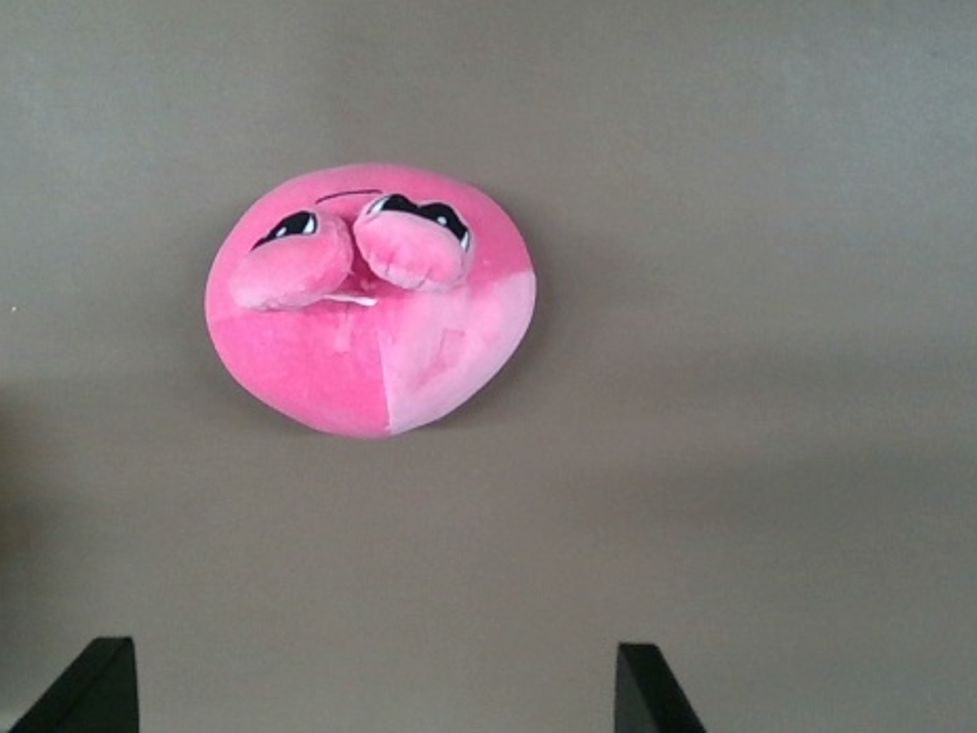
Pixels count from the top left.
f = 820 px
How far left/right, up/down and in/out from the fingertips is the toy? (in cm)
2.0 centimeters left, then 6.0 centimeters up, then 24.7 centimeters forward
